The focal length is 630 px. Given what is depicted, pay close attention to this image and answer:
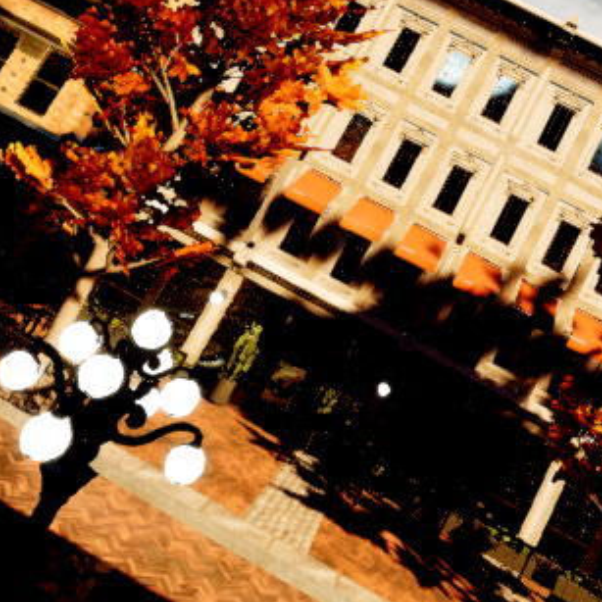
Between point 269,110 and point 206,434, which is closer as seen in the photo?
point 269,110

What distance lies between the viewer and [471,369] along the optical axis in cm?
1656

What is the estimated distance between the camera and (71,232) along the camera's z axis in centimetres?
1316

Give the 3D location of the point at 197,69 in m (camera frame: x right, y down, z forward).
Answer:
(-2.14, -4.89, 13.16)

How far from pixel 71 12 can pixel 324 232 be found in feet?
32.0

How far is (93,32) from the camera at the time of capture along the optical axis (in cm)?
1017

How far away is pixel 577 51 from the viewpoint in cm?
1594

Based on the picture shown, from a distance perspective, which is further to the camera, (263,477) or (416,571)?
(263,477)

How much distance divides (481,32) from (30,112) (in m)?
12.9

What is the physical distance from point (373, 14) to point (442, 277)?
797 cm

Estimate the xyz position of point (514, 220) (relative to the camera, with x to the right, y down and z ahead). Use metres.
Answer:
(5.94, -2.22, 16.62)

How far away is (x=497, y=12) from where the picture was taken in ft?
53.5

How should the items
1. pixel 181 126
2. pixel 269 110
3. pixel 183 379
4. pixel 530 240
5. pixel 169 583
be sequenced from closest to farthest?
1. pixel 183 379
2. pixel 169 583
3. pixel 269 110
4. pixel 181 126
5. pixel 530 240

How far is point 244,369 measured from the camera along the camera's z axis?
1714 centimetres

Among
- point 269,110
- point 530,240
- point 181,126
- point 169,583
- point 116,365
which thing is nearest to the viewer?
point 116,365

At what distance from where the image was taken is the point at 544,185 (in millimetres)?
16261

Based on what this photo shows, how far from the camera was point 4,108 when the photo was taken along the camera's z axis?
18386 mm

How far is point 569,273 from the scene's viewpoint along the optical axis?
16.4 metres

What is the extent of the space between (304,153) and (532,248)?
684cm

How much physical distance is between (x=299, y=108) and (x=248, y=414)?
8979 millimetres

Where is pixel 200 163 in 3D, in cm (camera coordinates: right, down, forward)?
(-169, -245, 1123)

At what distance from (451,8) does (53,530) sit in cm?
1529
